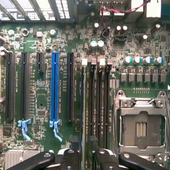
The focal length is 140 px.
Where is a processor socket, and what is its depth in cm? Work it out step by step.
Position in the image: (141, 125)
Edge pixels: (120, 127), (166, 126)
Span in pixels = √((166 - 120)² + (127 - 126)²) = 46 px
True span ≈ 6.1 cm
Depth = focal length × true span / span in pixels = 140 × 6.1 / 46 = 18.6 cm
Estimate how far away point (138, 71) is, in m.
0.188
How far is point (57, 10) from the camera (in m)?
0.160
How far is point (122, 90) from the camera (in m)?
0.188
